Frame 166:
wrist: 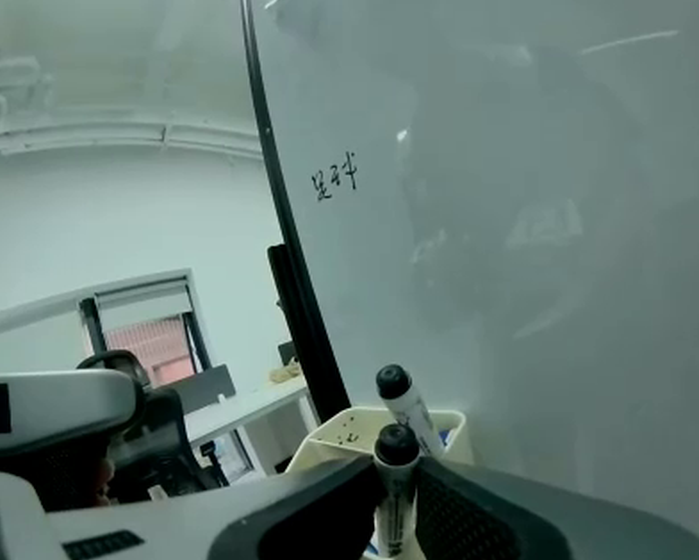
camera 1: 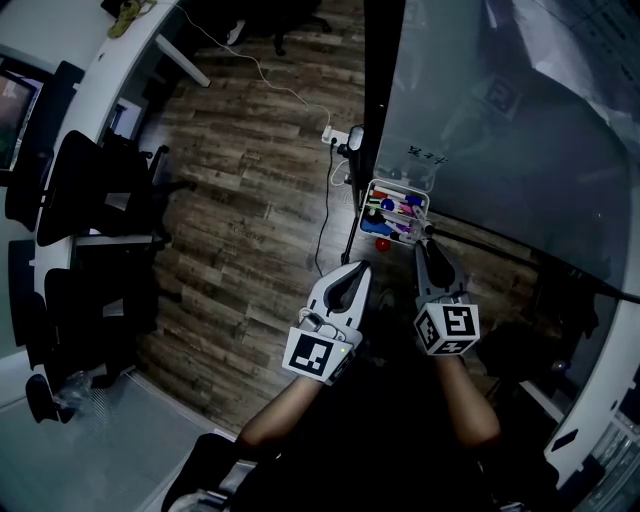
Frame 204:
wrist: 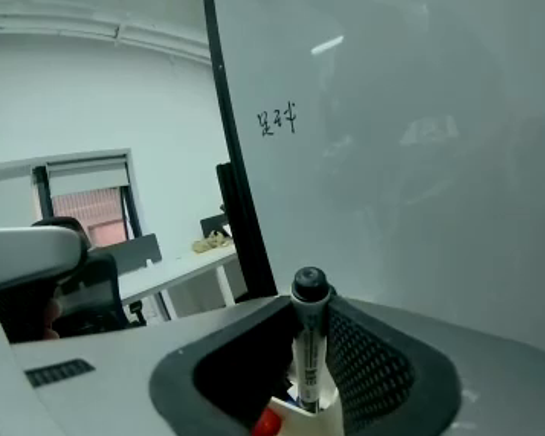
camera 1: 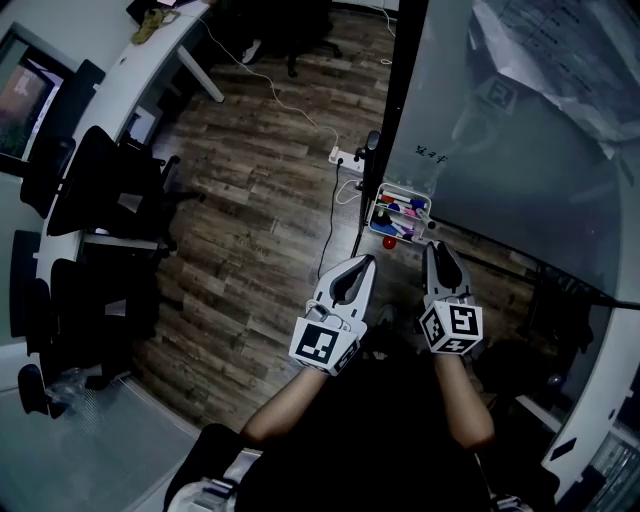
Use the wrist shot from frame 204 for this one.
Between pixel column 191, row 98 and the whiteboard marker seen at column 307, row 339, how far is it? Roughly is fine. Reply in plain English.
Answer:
Best guess: 2790 mm.
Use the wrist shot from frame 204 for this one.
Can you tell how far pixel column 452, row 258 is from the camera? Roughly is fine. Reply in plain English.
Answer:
That's 144 mm.
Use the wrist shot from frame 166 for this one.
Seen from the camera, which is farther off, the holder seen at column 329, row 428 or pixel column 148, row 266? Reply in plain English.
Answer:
The farther one is pixel column 148, row 266.
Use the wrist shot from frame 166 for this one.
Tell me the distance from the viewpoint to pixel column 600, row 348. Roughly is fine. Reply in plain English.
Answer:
The depth is 101 mm.
